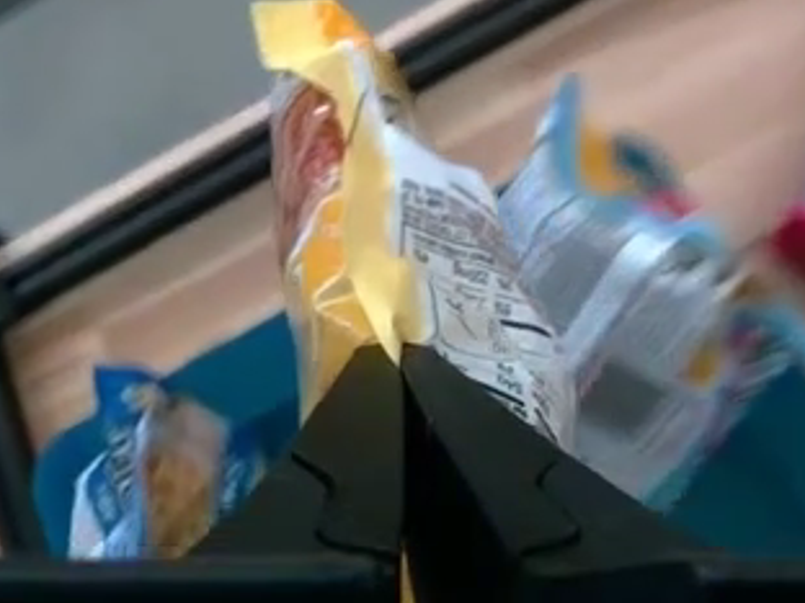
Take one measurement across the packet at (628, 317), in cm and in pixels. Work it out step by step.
Real size: about 10.0 cm
Opposite edges: (516, 182), (725, 434)
Apparent size = sqrt((725 - 516)^2 + (434 - 182)^2) = 327 px
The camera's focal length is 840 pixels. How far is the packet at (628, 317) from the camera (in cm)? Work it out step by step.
Distance = focal length * real size / apparent size = 840 * 10.0 / 327 = 25.7 cm
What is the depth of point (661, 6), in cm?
38.2
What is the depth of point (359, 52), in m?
0.15
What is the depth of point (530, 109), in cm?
38.0
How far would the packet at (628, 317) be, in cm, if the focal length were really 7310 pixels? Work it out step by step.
Distance = focal length * real size / apparent size = 7310 * 10.0 / 327 = 223.5 cm
